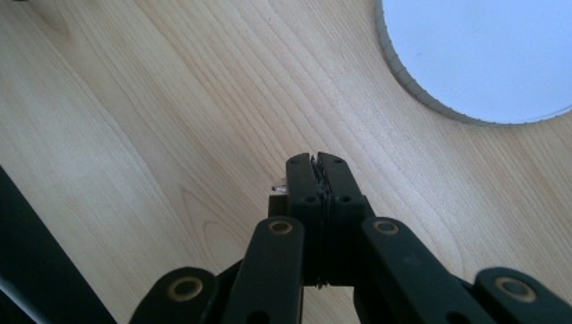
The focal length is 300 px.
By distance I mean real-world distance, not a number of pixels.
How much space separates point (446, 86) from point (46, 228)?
0.301 meters

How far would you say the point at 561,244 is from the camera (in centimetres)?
20.8

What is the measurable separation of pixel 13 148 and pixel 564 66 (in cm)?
38.9

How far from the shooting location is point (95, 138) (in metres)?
0.221

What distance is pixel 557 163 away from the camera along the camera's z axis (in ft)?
0.680

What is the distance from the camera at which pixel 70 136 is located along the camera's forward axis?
22.1 centimetres

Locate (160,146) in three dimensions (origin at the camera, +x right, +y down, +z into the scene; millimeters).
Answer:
(-91, -11, 219)

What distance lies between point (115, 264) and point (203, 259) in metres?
0.065

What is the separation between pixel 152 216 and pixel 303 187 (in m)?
0.169

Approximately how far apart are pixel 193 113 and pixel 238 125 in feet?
0.110

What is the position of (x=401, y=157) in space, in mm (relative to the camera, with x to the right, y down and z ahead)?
(82, -3, 211)

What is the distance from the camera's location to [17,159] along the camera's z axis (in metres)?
0.223

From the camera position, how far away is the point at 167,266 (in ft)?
0.722

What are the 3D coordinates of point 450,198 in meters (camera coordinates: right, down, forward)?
(0.116, 0.025, 0.211)

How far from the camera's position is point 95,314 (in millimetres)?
224

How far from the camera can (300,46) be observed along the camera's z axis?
0.213 m

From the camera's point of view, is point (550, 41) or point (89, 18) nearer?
point (550, 41)

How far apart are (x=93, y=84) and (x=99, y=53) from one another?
0.023 meters

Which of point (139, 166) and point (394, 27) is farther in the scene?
point (139, 166)

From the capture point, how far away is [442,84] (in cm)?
19.6
